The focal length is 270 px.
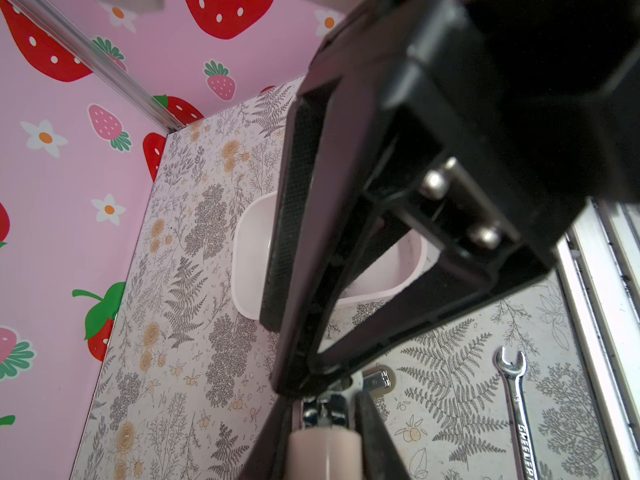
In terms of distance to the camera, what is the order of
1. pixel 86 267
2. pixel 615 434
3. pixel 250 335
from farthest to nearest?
pixel 86 267
pixel 250 335
pixel 615 434

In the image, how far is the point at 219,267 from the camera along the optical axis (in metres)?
0.466

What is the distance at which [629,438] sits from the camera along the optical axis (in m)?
0.206

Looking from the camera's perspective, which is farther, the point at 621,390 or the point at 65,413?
the point at 65,413

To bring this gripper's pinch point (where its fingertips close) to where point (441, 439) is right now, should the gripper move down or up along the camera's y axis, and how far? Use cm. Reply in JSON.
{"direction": "down", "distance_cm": 13.0}

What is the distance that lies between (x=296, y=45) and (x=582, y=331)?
0.631m

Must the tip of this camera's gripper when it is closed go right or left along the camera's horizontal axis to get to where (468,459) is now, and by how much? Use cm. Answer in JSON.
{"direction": "right", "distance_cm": 13.8}

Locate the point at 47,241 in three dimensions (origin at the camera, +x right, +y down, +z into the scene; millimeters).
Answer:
(-491, 2, 495)

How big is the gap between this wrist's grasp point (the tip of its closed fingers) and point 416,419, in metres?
0.236

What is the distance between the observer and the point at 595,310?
24.3cm

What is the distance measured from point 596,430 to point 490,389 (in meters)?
0.078

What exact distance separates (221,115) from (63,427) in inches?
25.11

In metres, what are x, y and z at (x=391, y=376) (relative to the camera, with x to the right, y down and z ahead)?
(0.080, 0.143, 0.293)

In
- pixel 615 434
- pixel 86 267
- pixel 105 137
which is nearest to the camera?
pixel 615 434

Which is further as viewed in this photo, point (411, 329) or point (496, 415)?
point (496, 415)

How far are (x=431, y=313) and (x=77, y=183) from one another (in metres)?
0.712

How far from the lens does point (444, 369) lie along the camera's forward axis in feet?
0.902

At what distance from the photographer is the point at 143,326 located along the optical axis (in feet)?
1.624

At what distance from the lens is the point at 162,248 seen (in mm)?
554

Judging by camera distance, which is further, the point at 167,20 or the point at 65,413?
the point at 167,20

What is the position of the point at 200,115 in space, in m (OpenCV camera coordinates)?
(-0.323, -0.312, 0.746)

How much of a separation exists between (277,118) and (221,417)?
49.1 centimetres

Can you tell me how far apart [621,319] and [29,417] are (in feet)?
2.617

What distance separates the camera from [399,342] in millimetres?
80

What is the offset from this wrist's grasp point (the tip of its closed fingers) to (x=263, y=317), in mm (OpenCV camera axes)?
(-24, -25, 17)

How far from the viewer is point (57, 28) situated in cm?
54.5

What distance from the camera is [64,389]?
477mm
